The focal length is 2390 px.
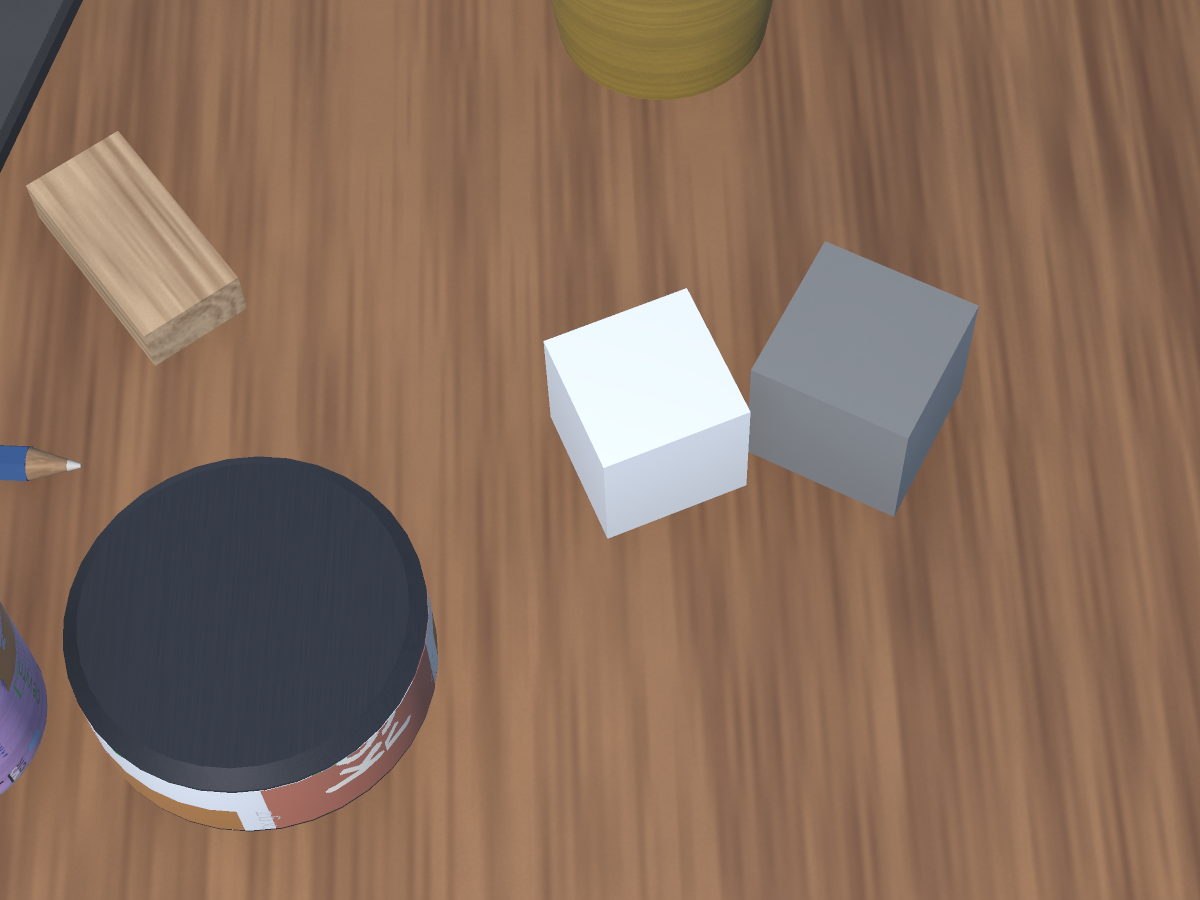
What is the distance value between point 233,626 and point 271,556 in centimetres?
1.9

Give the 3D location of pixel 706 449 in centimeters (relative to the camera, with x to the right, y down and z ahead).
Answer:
(2.6, 0.0, 57.7)

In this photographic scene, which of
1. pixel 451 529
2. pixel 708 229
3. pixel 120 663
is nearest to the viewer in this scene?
pixel 120 663

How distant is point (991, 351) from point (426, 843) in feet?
0.635

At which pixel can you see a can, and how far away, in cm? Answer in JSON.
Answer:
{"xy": [252, 643], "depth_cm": 54.8}

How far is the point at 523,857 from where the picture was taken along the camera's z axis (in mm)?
558

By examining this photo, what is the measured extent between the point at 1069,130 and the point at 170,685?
11.29 inches

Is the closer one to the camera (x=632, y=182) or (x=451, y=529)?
(x=451, y=529)

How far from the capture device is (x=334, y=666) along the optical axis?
54.4 centimetres

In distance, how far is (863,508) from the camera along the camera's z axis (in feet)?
1.965

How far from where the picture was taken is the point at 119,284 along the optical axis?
2.029ft

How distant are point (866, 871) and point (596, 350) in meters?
0.139

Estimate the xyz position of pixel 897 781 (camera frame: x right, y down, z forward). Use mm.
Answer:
(70, 78, 565)

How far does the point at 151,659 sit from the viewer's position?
54.7 cm

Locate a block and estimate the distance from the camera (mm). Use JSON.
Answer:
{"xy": [859, 377], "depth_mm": 569}

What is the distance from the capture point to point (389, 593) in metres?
0.553

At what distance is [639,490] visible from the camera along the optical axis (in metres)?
0.581

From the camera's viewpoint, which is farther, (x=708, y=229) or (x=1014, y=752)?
(x=708, y=229)

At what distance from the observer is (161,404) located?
619mm
